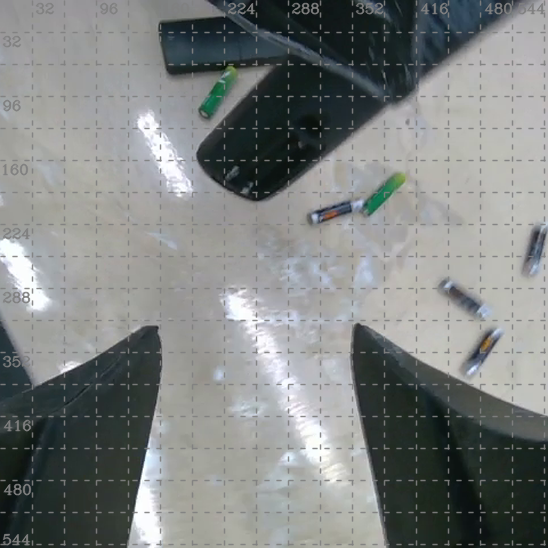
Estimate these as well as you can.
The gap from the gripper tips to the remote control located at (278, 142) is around four inches.
